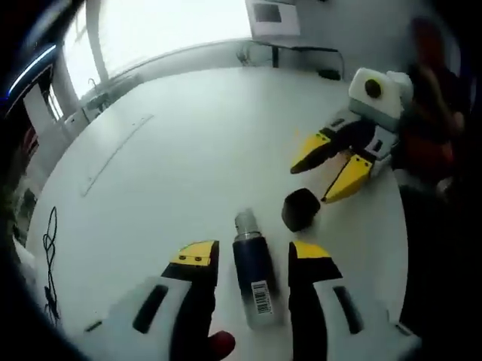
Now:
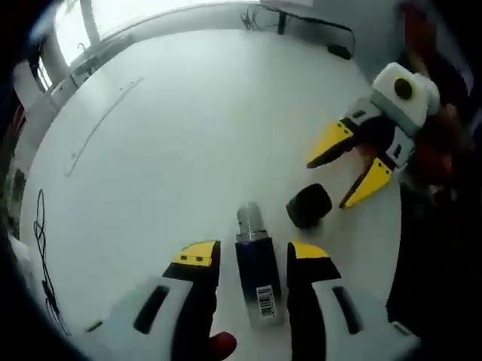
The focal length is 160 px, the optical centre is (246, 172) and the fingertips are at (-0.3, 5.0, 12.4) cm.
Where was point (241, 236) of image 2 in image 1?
[238, 237]
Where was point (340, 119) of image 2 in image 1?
[320, 130]
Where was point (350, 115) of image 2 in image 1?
[329, 125]
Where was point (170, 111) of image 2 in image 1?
[177, 143]
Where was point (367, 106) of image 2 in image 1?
[346, 115]
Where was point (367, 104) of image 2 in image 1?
[346, 113]
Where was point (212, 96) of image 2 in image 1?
[214, 128]
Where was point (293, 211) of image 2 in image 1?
[285, 214]
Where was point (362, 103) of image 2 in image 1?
[342, 113]
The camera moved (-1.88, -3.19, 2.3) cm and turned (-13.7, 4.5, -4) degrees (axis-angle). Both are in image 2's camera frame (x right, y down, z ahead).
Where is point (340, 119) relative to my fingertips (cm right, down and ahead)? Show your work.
Same point in image 1: (320, 130)
Lens distortion: too large to triangulate
Depth by eye ≈ 13.2 cm
Right of the camera ≈ 9.4 cm
Down from the camera ≈ -5.2 cm
Offset = (right, down, depth) − fingertips = (9.4, -5.2, 13.2) − (-0.3, 5.0, 12.4) = (9.7, -10.2, 0.8) cm
Would the fingertips close on that exact spot? no
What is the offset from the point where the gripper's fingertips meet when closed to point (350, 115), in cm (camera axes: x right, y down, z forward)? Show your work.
Same point in image 1: (329, 125)
Lens distortion: too large to triangulate
Depth by eye ≈ 13.1 cm
Right of the camera ≈ 10.7 cm
Down from the camera ≈ -5.9 cm
Offset = (right, down, depth) − fingertips = (10.7, -5.9, 13.1) − (-0.3, 5.0, 12.4) = (11.0, -10.9, 0.7) cm
Would the fingertips close on that exact spot? no
